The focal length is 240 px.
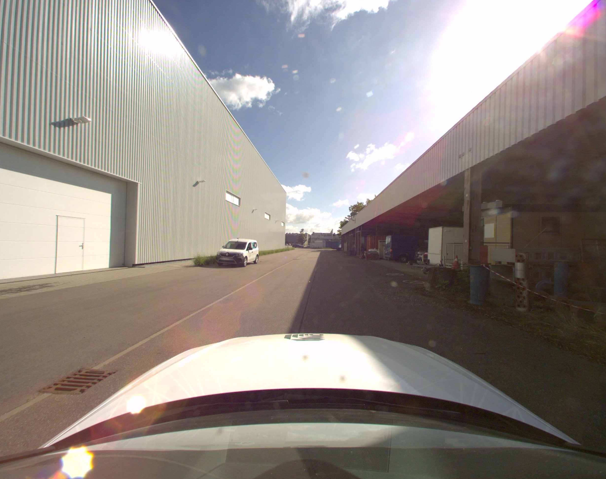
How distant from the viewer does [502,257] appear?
21.6 ft

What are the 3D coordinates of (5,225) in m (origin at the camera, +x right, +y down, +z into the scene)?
(-9.81, -0.44, 7.80)

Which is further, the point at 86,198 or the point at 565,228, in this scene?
the point at 86,198

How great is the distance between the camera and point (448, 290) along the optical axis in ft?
23.9

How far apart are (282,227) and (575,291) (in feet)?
176

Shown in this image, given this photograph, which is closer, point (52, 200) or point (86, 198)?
point (52, 200)

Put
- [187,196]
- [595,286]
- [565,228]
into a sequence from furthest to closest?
[187,196] > [565,228] > [595,286]

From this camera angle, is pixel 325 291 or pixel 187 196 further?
pixel 187 196

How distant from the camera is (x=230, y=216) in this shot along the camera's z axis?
2509 cm

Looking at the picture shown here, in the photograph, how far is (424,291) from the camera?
7409 millimetres

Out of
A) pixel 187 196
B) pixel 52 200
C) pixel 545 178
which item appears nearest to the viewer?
pixel 52 200

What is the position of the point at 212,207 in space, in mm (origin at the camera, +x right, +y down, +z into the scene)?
(-7984, -2751, 20935)

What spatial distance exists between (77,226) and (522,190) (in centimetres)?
2365

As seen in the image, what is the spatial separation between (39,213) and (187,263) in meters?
7.89

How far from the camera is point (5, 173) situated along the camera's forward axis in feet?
25.6

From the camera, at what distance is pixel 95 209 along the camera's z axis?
1088 centimetres

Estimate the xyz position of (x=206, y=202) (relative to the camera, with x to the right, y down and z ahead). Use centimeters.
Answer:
(-808, -307, 1997)

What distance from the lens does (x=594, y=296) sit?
200 inches

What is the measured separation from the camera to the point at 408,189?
1293 cm

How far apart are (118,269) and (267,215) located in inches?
1226

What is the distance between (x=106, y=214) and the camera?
11.5 meters

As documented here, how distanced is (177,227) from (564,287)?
18.0 metres

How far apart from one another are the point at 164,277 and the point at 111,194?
5.59 metres
